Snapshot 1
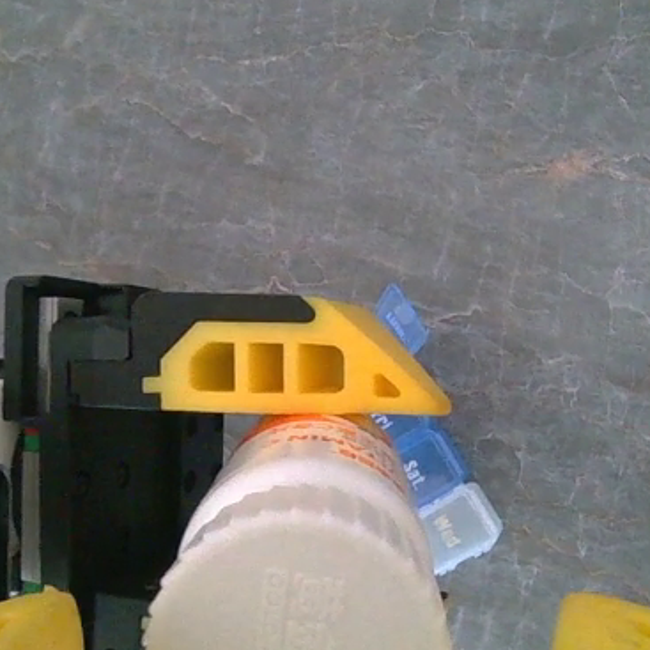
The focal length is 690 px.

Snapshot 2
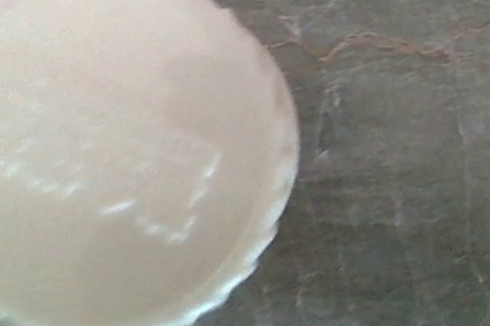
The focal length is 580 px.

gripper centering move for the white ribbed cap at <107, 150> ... Left 1.7 cm / up 4.0 cm
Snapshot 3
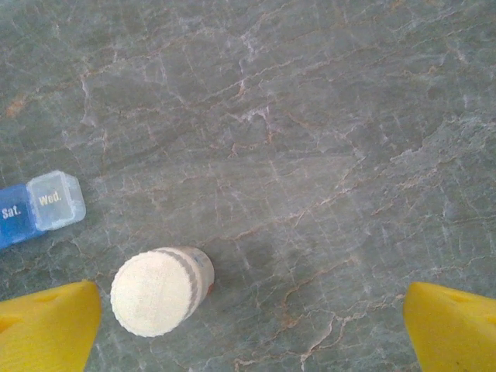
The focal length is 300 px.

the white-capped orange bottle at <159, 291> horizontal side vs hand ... Left
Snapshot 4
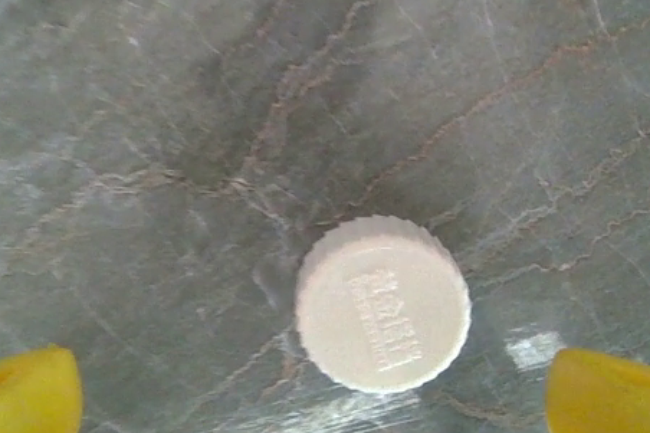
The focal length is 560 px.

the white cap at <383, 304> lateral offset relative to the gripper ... Right 1.6 cm
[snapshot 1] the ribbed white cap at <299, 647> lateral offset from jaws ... Left 0.2 cm
